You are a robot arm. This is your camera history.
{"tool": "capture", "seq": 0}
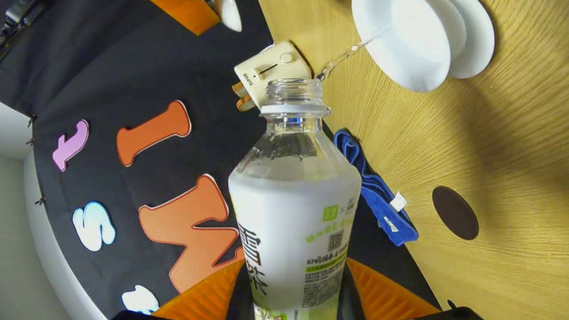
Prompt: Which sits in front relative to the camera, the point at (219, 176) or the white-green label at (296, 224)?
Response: white-green label at (296, 224)

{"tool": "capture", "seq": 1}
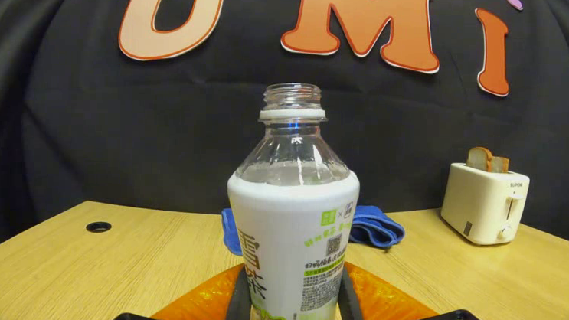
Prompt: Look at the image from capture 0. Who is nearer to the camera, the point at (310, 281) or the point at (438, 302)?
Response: point at (310, 281)

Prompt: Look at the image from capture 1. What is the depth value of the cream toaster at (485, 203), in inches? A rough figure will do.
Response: 14

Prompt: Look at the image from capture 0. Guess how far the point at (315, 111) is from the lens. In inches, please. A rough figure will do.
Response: 4

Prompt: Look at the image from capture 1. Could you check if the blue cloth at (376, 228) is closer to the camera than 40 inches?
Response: yes

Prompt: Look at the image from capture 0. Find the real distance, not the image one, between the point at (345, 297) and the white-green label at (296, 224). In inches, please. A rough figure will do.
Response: 2

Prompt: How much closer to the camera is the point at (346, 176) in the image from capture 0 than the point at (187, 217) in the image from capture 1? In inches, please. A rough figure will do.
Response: 15

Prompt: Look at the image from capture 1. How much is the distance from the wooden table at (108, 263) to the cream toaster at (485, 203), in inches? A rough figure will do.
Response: 26

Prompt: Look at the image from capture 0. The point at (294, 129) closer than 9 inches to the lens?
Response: yes

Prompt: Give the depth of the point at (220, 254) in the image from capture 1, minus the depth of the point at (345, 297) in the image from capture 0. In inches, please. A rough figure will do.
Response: 10

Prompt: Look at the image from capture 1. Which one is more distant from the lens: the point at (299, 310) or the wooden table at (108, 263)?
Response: wooden table at (108, 263)

